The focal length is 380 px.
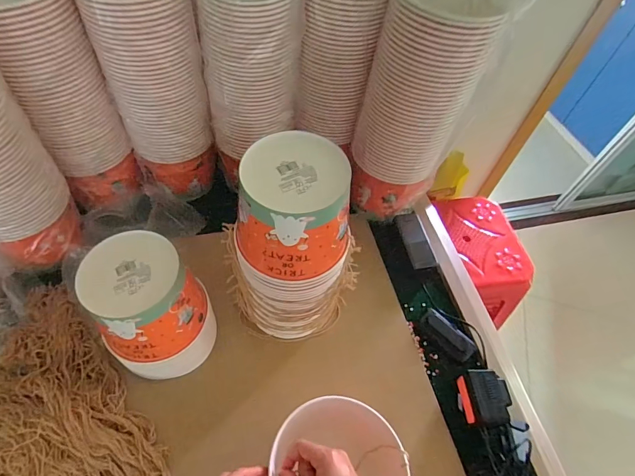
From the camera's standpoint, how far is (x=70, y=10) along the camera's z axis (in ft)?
1.66

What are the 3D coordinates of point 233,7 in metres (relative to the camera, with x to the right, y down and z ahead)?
(-0.115, -0.313, 0.505)

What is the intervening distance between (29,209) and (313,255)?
0.46 m

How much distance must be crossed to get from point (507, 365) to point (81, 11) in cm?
88.1

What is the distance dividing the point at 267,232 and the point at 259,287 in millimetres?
142

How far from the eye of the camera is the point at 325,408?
24.10 inches

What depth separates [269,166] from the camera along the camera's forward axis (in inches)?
17.56

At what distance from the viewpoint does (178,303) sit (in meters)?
0.49

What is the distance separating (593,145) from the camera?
2.33m

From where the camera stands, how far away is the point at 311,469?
1.413 feet

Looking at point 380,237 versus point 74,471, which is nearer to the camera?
point 74,471

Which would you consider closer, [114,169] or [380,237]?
[114,169]

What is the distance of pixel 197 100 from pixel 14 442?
0.58 metres

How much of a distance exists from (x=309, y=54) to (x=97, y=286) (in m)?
0.49

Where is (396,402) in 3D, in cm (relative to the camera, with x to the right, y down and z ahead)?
(13.0, 27.3, 63.5)

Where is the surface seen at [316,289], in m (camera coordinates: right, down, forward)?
(-0.002, 0.074, 0.539)

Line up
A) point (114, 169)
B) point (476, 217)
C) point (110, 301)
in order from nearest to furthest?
point (110, 301), point (114, 169), point (476, 217)

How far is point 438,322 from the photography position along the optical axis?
701 mm

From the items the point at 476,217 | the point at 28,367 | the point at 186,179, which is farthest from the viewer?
the point at 476,217

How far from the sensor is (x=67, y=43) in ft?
1.71

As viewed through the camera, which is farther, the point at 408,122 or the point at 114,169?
the point at 114,169

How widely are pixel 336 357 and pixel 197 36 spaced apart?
1.899ft

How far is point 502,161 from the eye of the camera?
1.37 meters
